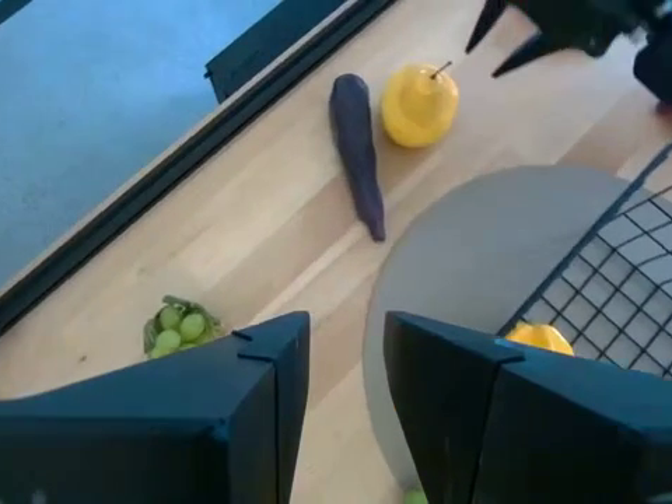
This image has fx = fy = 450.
(1) Point 206,105 is how far from the camera? Use a full sentence.
Solution: In camera coordinates, point 206,105 has a depth of 1365mm.
(2) Depth-wise, point 97,147 or point 58,375: which comes first? Use a full sentence.
Solution: In the depth comparison of point 97,147 and point 58,375, the closer one is point 58,375.
(3) Let me know the depth of the green grapes at 177,329. Use a full sentence.
Solution: The camera depth at the green grapes at 177,329 is 355mm.
(4) Which is the closer of the two, point 622,396 or point 559,121? Use a full sentence.
Solution: When point 622,396 and point 559,121 are compared by distance to the camera, the closer is point 622,396.
(5) How far back from the lens is point 546,179? Use a full sentence.
Solution: In this image, the depth of point 546,179 is roughly 465mm.
(6) Depth of point 181,31 from the viewer? Use a full sentence.
Solution: The distance from the camera to point 181,31 is 1424mm.
